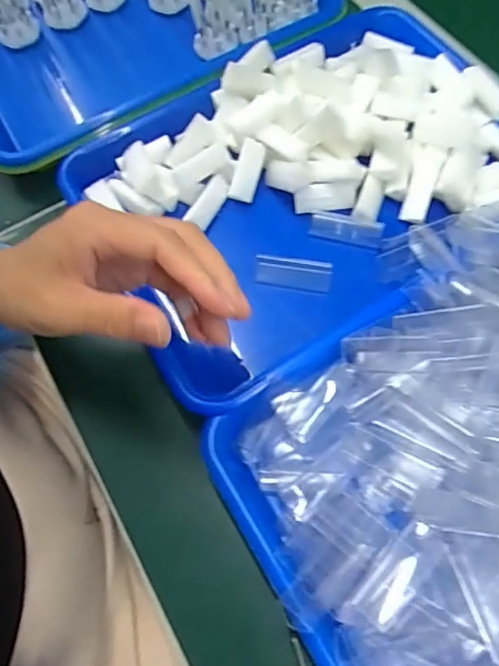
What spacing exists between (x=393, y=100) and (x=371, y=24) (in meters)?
0.098

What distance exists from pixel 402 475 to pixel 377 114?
0.267 m

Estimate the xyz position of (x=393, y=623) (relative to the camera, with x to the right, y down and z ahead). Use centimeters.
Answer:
(7.4, 14.7, 28.0)

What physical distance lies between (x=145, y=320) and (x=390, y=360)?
0.145m

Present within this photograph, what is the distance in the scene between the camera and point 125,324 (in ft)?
0.840

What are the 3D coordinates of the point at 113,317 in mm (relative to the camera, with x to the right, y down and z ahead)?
(-64, -8, 258)

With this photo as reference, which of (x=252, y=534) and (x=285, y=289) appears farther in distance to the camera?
(x=285, y=289)

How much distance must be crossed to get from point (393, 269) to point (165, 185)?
183 millimetres

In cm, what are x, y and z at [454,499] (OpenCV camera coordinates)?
(10.7, 8.6, 28.3)

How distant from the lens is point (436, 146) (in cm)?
38.8

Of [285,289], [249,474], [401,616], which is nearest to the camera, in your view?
[401,616]

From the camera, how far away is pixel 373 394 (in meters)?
0.308

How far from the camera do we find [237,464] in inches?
13.12

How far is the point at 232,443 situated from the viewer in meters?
0.335

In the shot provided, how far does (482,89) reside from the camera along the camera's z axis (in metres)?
0.409

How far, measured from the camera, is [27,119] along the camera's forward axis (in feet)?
1.483

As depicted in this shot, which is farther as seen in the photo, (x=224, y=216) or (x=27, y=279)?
(x=224, y=216)

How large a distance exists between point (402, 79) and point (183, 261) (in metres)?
0.270

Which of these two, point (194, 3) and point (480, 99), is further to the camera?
point (194, 3)

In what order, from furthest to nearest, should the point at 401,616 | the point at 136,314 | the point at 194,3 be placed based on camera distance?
the point at 194,3
the point at 401,616
the point at 136,314

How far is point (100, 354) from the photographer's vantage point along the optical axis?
1.300 feet

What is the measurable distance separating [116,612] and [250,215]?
326 millimetres

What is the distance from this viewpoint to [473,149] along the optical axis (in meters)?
0.381
